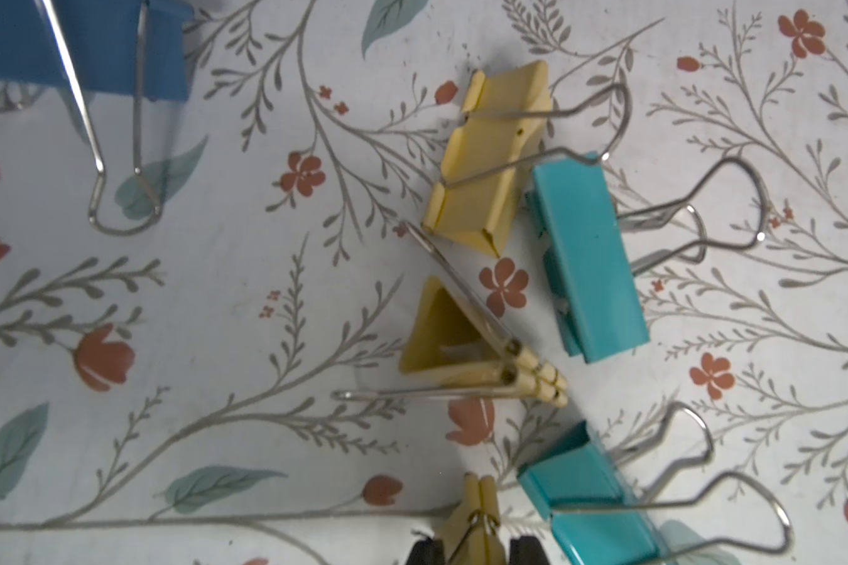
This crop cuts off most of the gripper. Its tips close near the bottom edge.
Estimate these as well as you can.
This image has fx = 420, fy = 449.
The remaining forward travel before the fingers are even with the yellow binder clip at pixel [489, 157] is 0.065 meters.
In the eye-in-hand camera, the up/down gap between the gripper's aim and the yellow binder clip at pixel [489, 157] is 0.073 meters up.
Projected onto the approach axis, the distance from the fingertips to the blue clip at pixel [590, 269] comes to 0.042 meters.
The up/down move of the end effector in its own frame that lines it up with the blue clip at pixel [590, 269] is 0.049 meters up.
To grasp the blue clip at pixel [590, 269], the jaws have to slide right.
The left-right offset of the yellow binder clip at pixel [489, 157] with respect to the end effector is 0.006 meters to the right.
